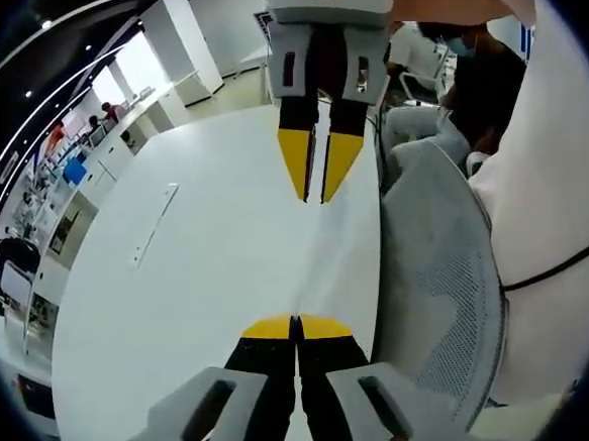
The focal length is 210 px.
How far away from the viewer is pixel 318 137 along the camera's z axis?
0.559 meters

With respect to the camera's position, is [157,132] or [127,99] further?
[127,99]

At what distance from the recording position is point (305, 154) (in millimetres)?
131

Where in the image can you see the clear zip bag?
(305,260)

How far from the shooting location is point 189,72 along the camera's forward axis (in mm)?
2827

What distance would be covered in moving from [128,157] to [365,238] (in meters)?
2.685

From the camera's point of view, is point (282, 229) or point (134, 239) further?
point (134, 239)

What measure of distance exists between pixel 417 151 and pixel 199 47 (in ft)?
14.505

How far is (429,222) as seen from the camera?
269 mm

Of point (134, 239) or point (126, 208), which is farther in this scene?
point (126, 208)

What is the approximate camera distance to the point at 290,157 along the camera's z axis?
0.439 feet

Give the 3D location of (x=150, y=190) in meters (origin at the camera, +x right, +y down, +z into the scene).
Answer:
(-0.525, -0.107, 0.645)

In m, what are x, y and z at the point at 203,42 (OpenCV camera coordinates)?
(-1.765, -3.440, 2.788)

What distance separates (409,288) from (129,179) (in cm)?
110.1

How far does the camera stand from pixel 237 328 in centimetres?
32.2

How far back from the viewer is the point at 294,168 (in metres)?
0.136

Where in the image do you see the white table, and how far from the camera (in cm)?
[196,276], 40.0 cm

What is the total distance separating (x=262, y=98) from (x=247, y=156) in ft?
8.151

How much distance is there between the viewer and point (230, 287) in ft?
1.213

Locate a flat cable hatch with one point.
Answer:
[154,225]
